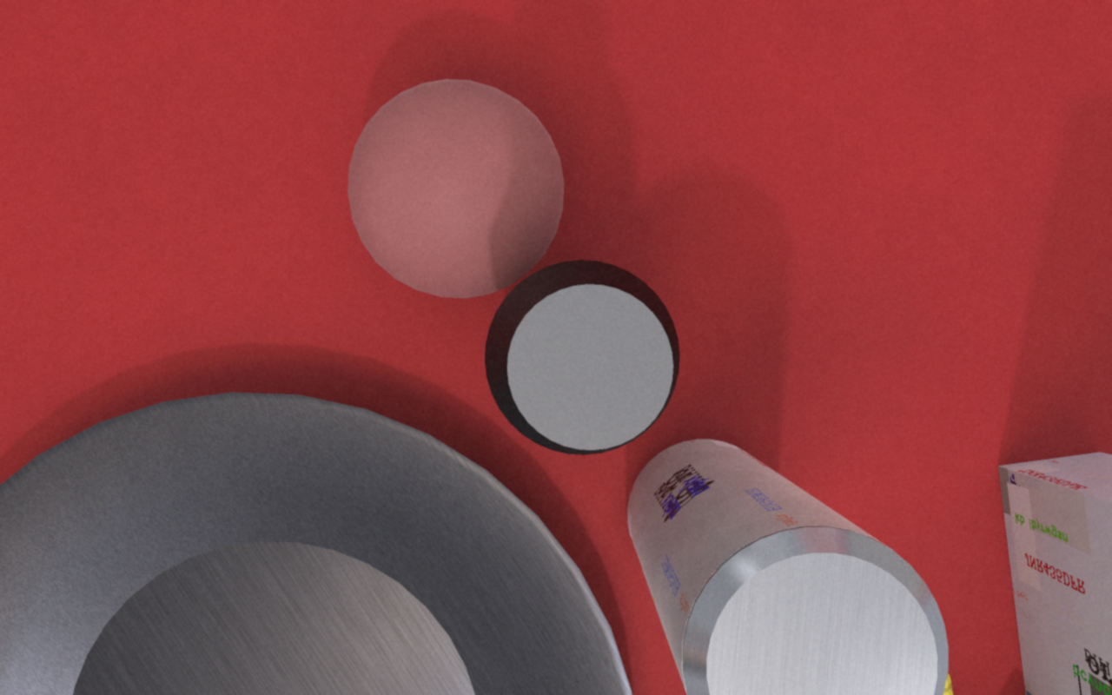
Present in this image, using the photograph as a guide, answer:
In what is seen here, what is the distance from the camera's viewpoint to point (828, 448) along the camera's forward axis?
0.29 m

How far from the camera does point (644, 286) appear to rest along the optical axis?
0.621ft

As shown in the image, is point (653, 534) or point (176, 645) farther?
point (176, 645)

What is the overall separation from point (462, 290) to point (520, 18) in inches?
4.25

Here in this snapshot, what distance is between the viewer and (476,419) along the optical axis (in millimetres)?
293

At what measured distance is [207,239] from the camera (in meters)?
0.29

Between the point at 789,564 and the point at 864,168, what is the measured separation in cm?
18.0

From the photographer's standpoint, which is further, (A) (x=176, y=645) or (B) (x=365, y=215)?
(A) (x=176, y=645)

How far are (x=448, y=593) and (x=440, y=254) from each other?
0.12 m

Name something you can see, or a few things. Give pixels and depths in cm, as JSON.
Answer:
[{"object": "ball", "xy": [455, 188], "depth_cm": 22.5}, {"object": "bottle", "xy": [582, 357], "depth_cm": 14.9}]

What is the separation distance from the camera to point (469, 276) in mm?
241

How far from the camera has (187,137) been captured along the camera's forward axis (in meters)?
0.29

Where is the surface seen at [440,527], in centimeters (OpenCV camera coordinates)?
(-3.9, 6.1, 28.1)

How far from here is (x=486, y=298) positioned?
0.29m

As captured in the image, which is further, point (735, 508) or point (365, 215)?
point (365, 215)

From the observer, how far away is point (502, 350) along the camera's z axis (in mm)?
178

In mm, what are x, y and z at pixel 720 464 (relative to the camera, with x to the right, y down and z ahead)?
(48, 34, 239)

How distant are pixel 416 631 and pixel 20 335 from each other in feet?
0.57
